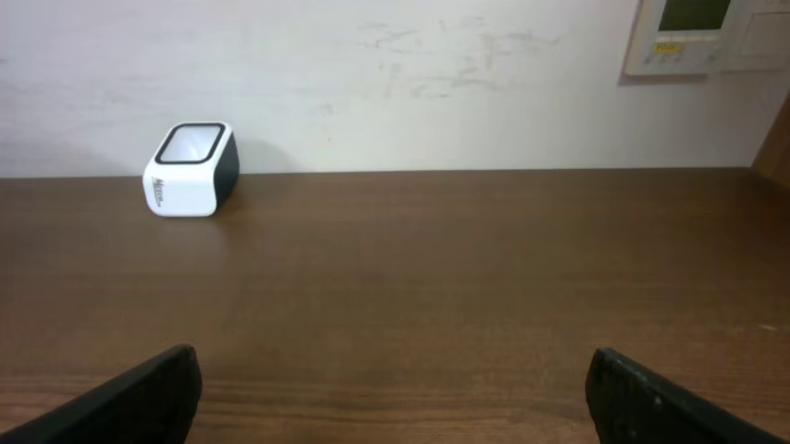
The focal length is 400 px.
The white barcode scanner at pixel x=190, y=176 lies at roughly 48.3cm from the camera.
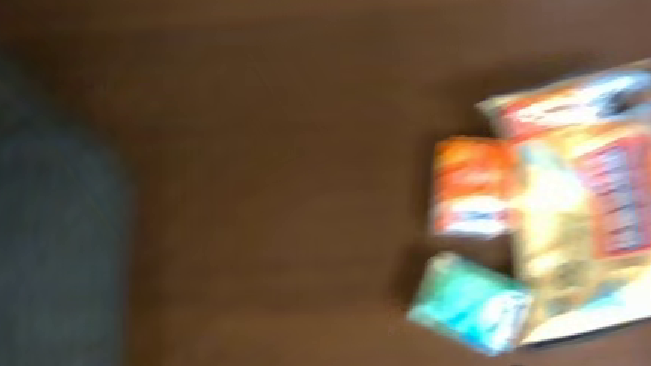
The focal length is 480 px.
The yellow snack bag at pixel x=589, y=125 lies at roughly 35.6cm from the camera.
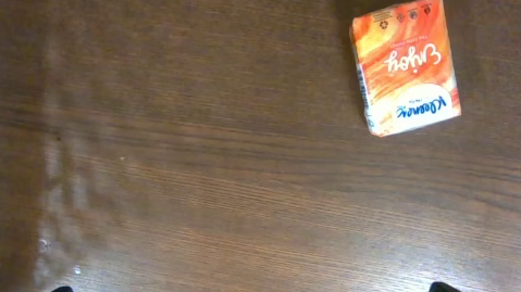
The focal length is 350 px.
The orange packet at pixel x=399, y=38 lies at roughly 21.1cm from the camera.
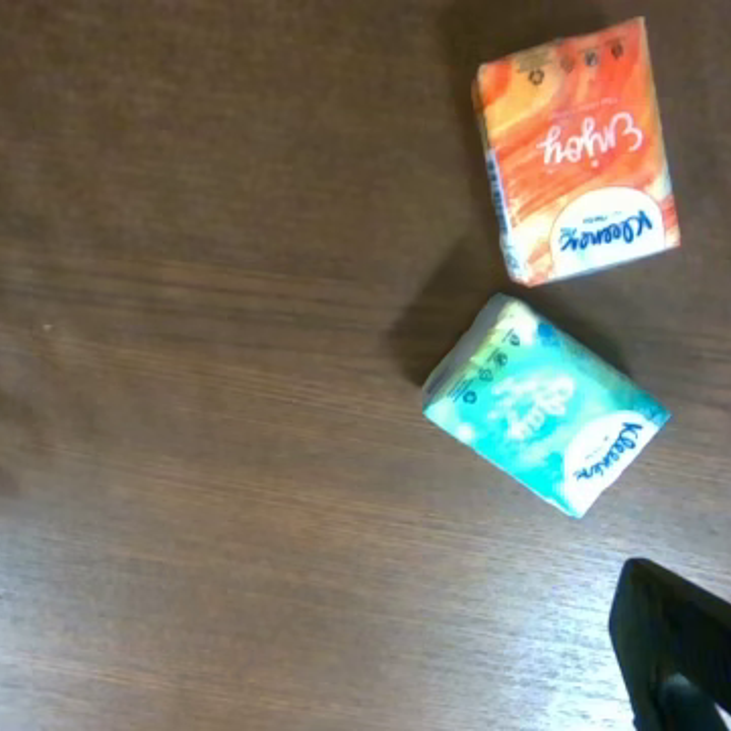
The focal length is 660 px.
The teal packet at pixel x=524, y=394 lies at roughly 23.5cm from the camera.
